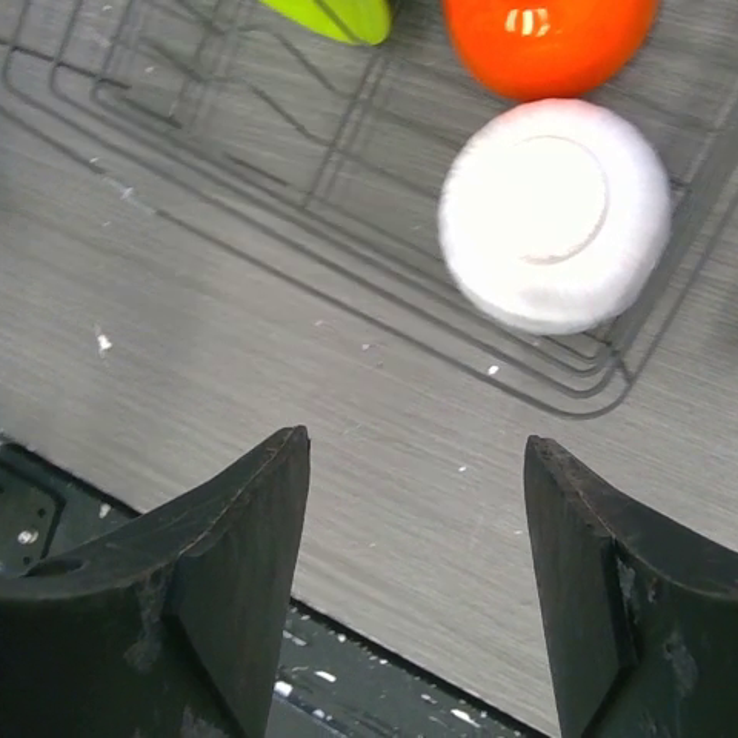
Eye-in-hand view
the white bowl located at (554, 200) span across:
0.108 metres
